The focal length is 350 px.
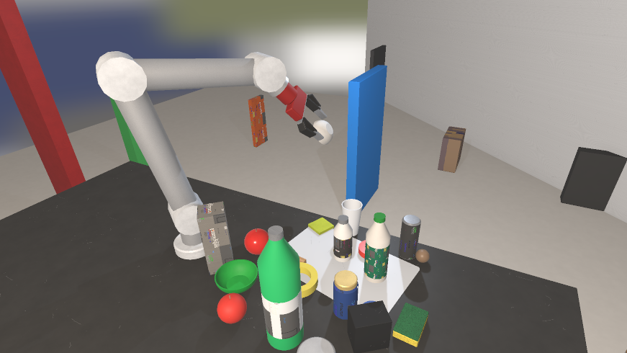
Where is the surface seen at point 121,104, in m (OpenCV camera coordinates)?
(-0.459, -0.172, 0.826)

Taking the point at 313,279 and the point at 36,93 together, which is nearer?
the point at 313,279

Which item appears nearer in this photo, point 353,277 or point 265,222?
point 353,277

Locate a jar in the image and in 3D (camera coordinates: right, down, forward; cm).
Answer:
[345, 292], at (7.4, 27.4, 81.3)

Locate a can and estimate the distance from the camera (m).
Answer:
(409, 236), 1.000 m

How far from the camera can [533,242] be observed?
2402 millimetres

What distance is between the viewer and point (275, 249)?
0.683 m

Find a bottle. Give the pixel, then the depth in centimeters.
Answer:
(376,250), 91.0 centimeters

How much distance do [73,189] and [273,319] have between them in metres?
1.209

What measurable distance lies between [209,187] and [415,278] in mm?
905

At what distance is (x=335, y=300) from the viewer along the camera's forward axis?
0.842 m

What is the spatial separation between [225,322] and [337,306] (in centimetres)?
27.4

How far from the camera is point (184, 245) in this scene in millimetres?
1079

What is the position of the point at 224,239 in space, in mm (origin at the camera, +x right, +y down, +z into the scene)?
(-250, 176, 968)

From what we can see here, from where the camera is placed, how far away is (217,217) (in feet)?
3.051

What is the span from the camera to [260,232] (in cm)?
106.3

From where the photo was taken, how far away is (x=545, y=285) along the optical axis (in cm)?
94.3

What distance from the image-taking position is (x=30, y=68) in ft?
7.078

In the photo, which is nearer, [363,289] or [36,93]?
[363,289]

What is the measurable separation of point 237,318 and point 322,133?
0.631 metres

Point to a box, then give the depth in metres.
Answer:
(214, 235), 0.953 metres
